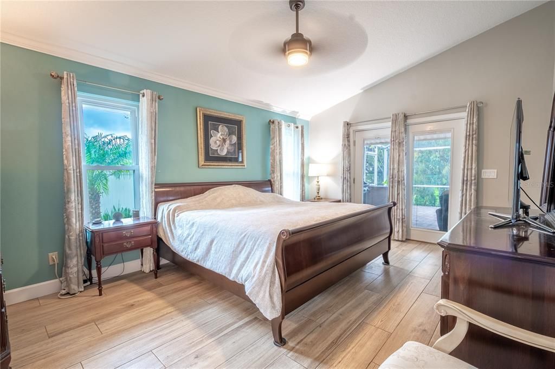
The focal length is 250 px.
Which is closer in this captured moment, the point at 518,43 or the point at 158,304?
the point at 158,304

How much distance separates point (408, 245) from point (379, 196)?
1.06 metres

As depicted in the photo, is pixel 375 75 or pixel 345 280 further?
pixel 375 75

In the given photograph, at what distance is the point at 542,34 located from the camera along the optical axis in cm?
320

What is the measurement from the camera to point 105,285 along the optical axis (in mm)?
2756

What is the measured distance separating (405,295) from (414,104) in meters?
3.22

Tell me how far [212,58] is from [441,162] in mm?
3848

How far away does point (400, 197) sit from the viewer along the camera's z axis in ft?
14.3

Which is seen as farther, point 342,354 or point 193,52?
point 193,52

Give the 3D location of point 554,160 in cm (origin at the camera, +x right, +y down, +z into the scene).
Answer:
(130, -11, 118)

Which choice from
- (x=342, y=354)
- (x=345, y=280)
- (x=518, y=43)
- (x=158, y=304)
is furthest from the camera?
(x=518, y=43)

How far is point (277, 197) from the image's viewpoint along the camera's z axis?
13.5 ft

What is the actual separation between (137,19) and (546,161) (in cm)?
320

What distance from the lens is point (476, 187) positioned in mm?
3703

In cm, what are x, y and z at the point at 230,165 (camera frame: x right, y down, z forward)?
(-78, -31, 411)

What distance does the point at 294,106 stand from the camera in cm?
503

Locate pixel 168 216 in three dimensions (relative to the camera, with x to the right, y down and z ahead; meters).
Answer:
(-1.28, 0.38, 2.94)

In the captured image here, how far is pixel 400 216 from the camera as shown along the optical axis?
436cm

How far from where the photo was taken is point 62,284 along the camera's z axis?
2.56m

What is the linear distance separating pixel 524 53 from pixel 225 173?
447 cm

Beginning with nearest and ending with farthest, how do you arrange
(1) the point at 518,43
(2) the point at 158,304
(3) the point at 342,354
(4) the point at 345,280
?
(3) the point at 342,354 < (2) the point at 158,304 < (4) the point at 345,280 < (1) the point at 518,43

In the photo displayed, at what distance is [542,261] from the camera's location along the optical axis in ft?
3.07

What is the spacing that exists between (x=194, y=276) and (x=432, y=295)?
2.57 meters
